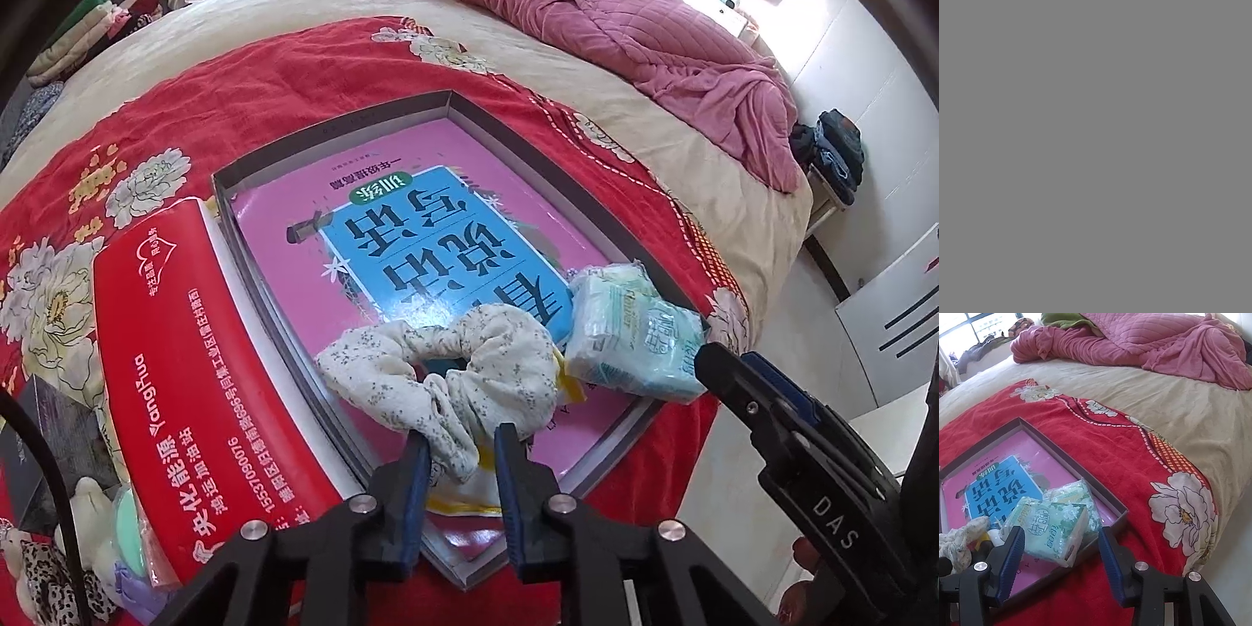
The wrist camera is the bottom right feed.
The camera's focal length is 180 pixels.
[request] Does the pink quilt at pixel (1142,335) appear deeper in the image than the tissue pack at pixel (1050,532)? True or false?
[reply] true
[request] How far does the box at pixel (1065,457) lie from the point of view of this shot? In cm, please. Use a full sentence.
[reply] The box at pixel (1065,457) has a depth from the camera of 24.7 centimetres.
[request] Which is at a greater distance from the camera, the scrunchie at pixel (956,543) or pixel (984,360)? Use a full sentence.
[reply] Of the scrunchie at pixel (956,543) and pixel (984,360), the more remote from the camera is pixel (984,360).
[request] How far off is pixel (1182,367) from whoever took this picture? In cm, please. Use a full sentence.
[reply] The z-distance from the camera to pixel (1182,367) is 45.8 centimetres.
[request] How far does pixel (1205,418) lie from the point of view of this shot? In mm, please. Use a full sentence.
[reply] Measured from the camera, pixel (1205,418) is 296 millimetres away.
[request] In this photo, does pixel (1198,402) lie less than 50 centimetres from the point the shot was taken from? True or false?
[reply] true
